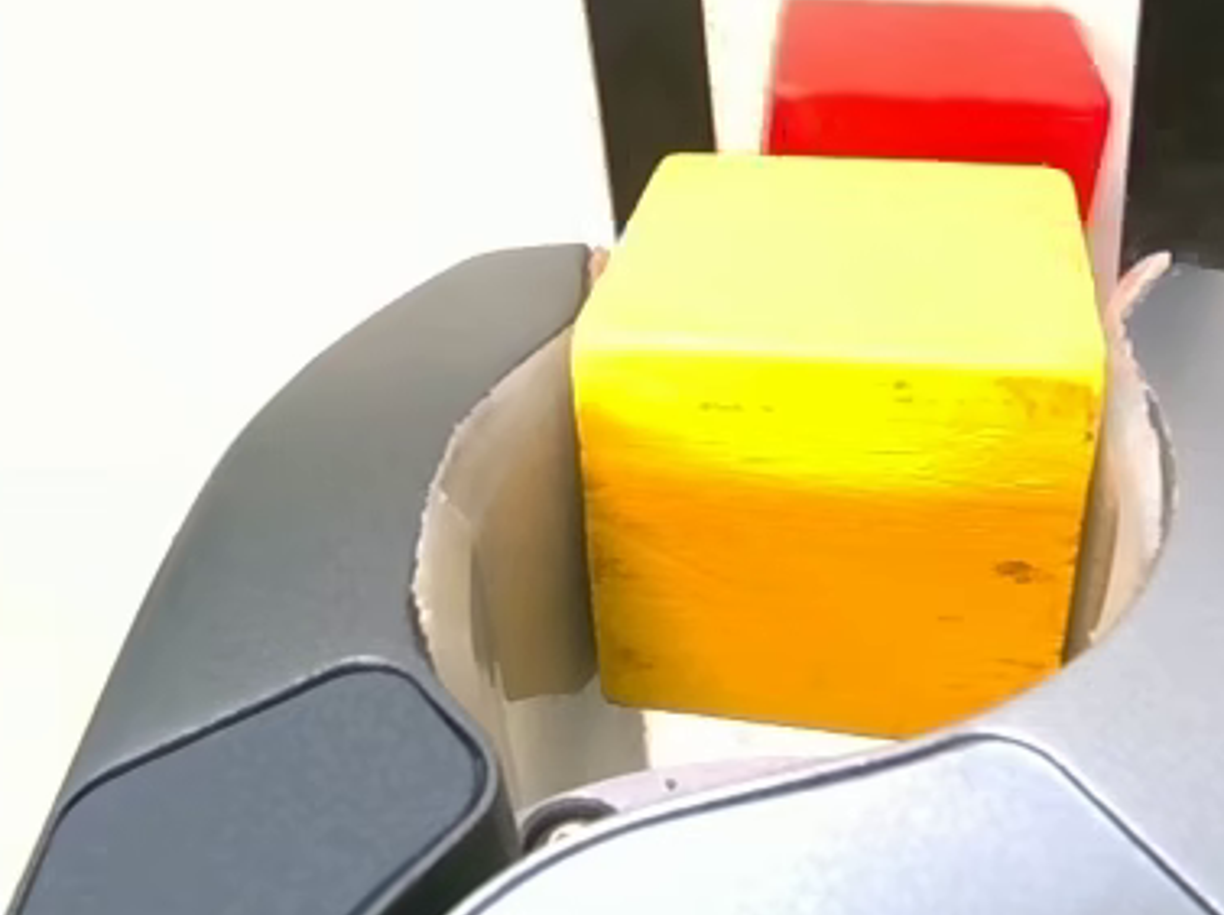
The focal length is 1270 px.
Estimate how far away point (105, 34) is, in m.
0.204
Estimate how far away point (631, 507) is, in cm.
10.2
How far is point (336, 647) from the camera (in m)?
0.075
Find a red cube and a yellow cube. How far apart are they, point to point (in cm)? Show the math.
Red cube: pixel (874, 76), depth ≈ 15.6 cm
Yellow cube: pixel (839, 358), depth ≈ 9.2 cm
Difference across the image ≈ 3.9 cm
Depth difference = 15.6 - 9.2 = 6.4 cm
Total distance = sqrt(difference across the image^2 + depth difference^2) = sqrt(3.9^2 + 6.4^2) = 7.5 cm
